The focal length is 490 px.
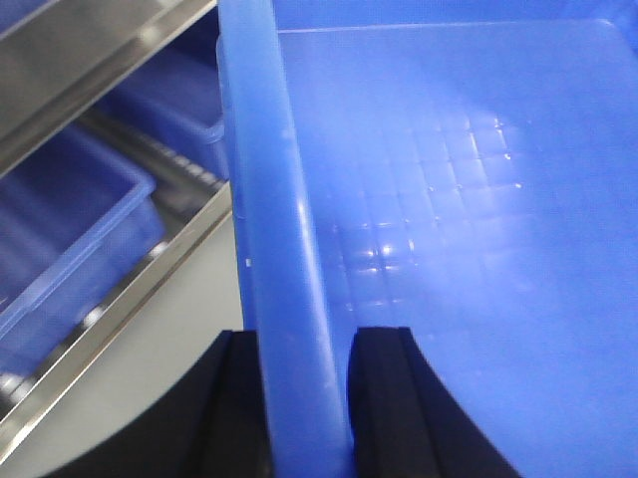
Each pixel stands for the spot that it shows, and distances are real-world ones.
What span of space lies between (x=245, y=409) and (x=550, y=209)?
267 millimetres

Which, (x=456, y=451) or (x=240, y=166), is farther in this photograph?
(x=240, y=166)

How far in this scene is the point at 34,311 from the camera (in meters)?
0.685

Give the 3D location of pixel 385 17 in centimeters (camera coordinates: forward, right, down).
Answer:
(35.4, 5.5, -14.5)

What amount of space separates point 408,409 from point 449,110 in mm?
261

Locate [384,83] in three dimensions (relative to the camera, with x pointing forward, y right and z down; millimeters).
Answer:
(323, 50, -89)

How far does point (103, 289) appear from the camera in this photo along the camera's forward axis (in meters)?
0.854

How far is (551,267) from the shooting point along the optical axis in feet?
0.934

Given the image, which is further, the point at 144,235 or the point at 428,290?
the point at 144,235

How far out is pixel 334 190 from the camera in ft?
0.918

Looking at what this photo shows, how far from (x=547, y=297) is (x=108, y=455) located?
0.270m

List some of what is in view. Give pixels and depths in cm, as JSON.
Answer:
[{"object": "blue bin", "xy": [449, 198], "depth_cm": 28.7}]

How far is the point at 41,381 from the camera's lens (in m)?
0.832

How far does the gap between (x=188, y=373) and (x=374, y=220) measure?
0.198 metres

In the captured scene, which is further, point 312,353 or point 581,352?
point 581,352

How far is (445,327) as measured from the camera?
25.0 cm

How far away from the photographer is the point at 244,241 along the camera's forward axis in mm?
118

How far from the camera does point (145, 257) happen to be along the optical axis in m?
0.920
